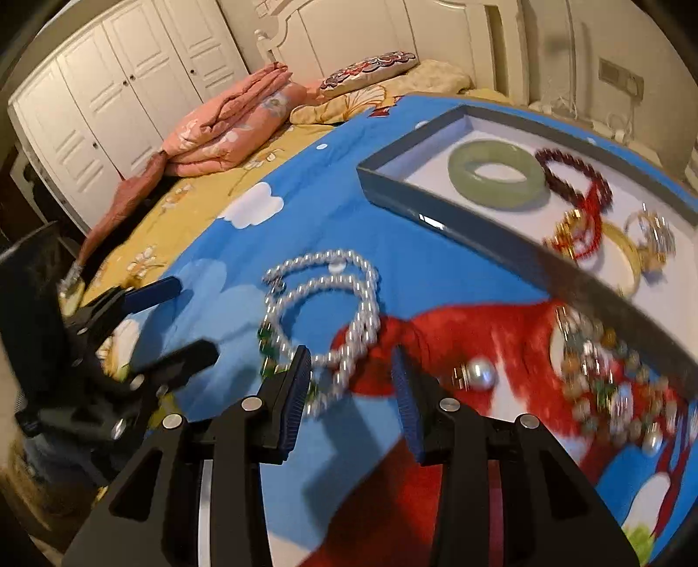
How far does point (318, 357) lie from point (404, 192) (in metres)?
0.11

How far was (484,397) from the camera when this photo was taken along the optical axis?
0.343 feet

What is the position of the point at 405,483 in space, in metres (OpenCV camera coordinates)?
(0.024, 0.085, 0.093)

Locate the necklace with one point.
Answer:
(332, 301)

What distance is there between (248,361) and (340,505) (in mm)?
98

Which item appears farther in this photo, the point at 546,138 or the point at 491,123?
the point at 491,123

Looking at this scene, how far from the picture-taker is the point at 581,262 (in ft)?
0.40

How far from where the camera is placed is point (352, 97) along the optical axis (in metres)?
0.71

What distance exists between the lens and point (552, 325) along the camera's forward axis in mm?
110

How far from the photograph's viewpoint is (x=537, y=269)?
11.7 centimetres

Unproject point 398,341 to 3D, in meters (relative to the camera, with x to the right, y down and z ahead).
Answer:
(0.024, 0.027, 0.134)

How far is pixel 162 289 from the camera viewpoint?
18.6 cm

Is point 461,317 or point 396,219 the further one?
point 396,219

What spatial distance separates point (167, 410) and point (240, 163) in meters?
0.91

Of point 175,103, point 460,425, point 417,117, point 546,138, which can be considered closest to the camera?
point 460,425

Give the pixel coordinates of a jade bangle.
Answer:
(497,175)

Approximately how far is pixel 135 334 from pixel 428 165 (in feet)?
1.06

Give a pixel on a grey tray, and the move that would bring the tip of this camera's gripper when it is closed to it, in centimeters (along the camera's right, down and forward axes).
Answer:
[393, 192], offset (2.7, -10.1, 4.2)

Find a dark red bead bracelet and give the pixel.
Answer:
[572,175]

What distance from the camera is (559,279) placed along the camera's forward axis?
107mm

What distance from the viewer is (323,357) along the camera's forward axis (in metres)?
0.14
